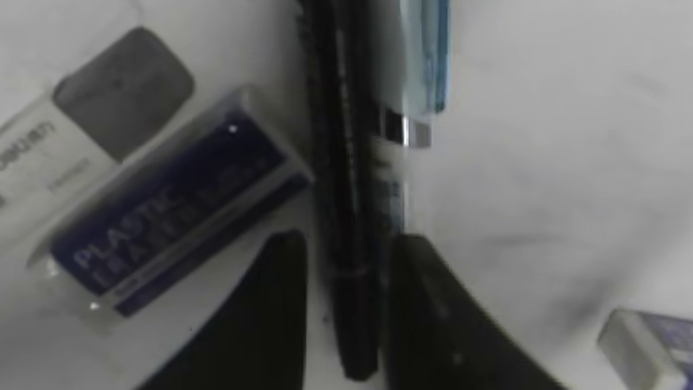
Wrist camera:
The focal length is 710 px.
Does nudging the blue eraser located at (173,217) on its right side, as the camera sees it, move it closer or farther, relative to the grey-white eraser located at (0,188)?
Answer:
closer
After a horizontal flip of this photo, the gripper would be on which side of the grey-white eraser located at (0,188): left or right?
Answer:
left
If the hand sits mid-frame, which side of it, left or right, has less room to spare because of the blue eraser located at (173,217)?
Answer:
left
